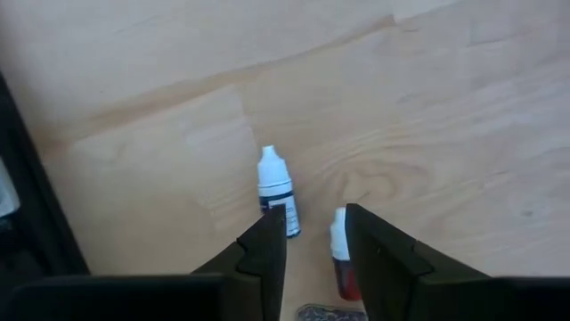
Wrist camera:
Q: Checking: how far is the small white bottle at column 276, row 184 from my camera right now? Report lengths in mm.
A: ~154 mm
Q: The little bottle at column 349, row 291 — how far ahead of the fingertips along the approach axis? Report lengths in mm.
A: ~31 mm
Q: hmm, the little bottle at column 349, row 291... left of my hand or right?
A: Right
Q: Would the gripper have to move left or right to meet the small white bottle at column 276, row 184?
A: Left
